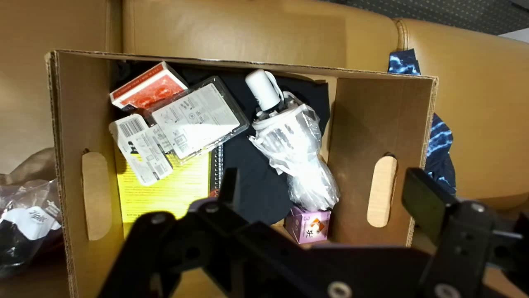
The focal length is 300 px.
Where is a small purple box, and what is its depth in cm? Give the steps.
Position in the image: (309, 225)
Opposite edges: (285, 223), (328, 229)
Apparent size = sqrt((328 - 285)**2 + (229 - 223)**2) = 43 px
Physical size ~ 8.1 cm
Depth = focal length * physical size / apparent size = 300 * 8.1 / 43 = 56.5 cm
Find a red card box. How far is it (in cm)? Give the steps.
Position in the image: (151, 89)
Opposite edges: (119, 107), (177, 73)
Apparent size = sqrt((177 - 119)**2 + (107 - 73)**2) = 67 px
Physical size ~ 9.9 cm
Depth = focal length * physical size / apparent size = 300 * 9.9 / 67 = 44.3 cm
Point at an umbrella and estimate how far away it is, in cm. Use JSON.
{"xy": [293, 153], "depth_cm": 50.2}
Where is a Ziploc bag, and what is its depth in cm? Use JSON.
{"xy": [32, 227], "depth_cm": 42.4}
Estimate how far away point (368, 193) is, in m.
0.460
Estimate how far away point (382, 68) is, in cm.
66.4
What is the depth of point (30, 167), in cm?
46.9
